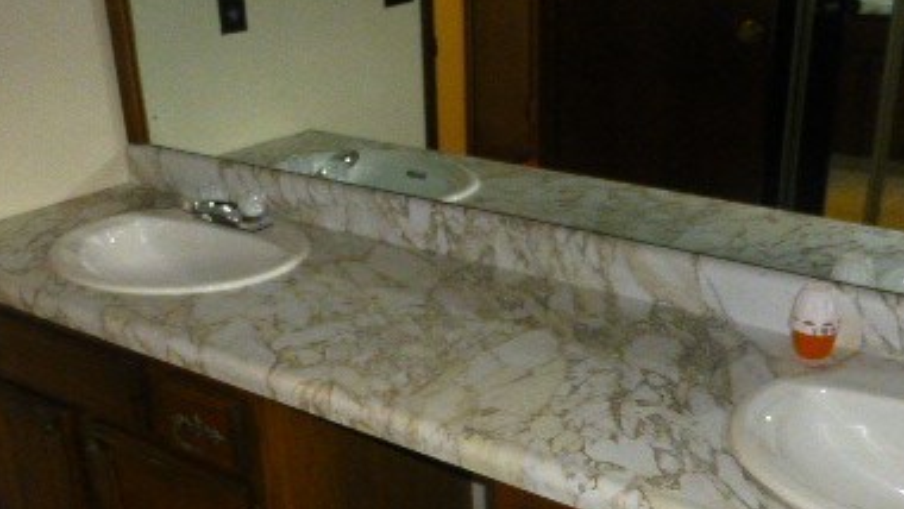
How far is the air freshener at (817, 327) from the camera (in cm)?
149.9
